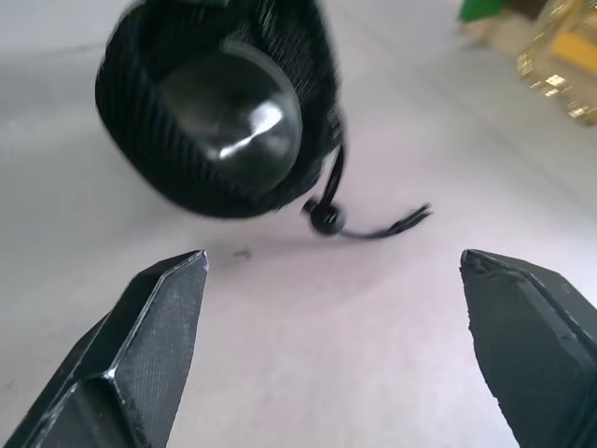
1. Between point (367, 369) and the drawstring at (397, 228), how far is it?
Around 3.1 in.
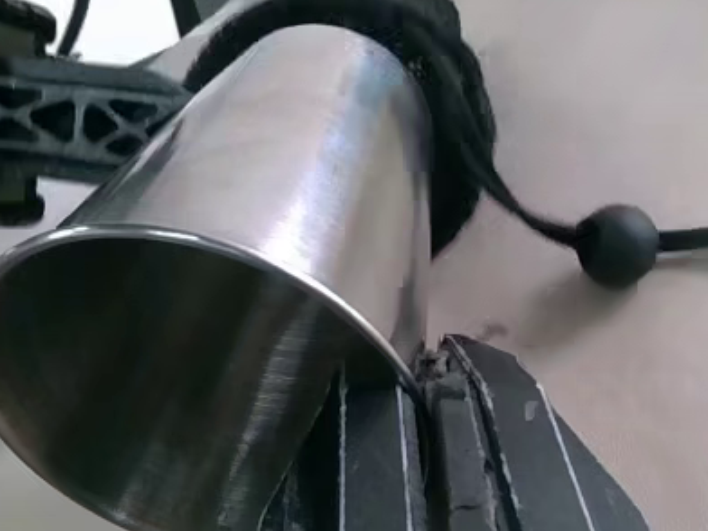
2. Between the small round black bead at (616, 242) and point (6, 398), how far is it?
Around 4.4 in.
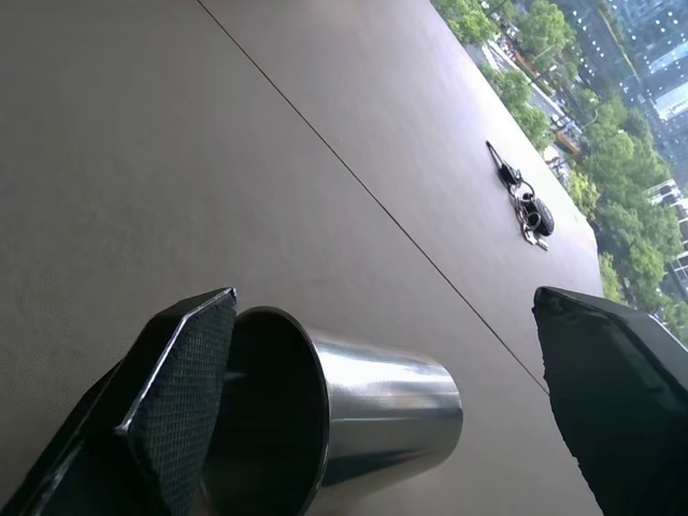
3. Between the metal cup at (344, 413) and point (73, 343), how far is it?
Around 3.1 in.
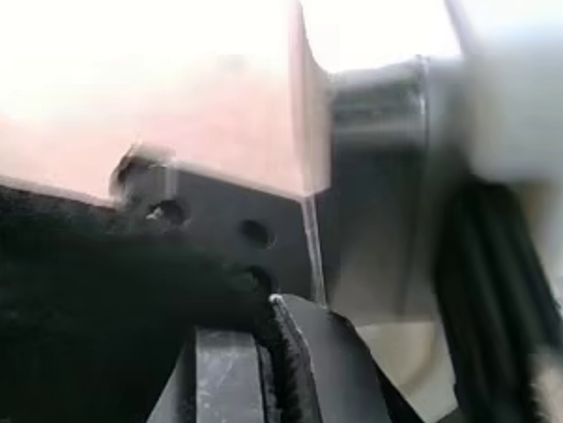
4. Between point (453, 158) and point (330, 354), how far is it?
Around 1.2 in.
